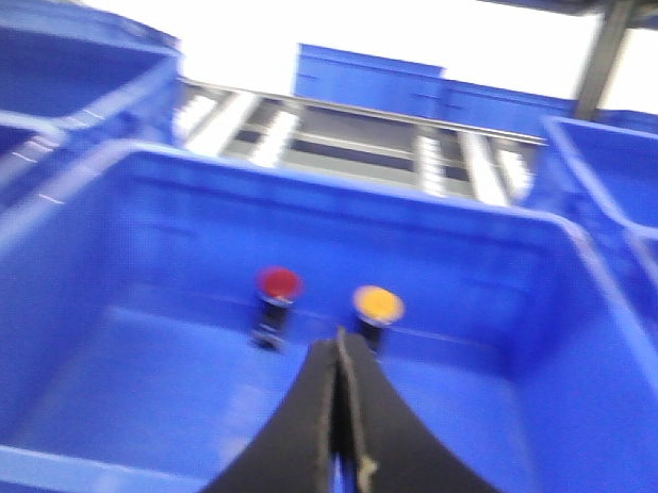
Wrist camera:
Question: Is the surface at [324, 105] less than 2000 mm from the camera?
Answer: Yes.

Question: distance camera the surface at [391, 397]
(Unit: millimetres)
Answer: 88 mm.

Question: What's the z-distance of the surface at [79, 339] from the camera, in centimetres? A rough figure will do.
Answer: 44 cm.

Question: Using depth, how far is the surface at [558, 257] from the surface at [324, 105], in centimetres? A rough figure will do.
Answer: 65 cm.

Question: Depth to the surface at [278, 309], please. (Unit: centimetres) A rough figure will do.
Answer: 46 cm.

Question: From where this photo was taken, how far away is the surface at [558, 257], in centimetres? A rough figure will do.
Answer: 44 cm.

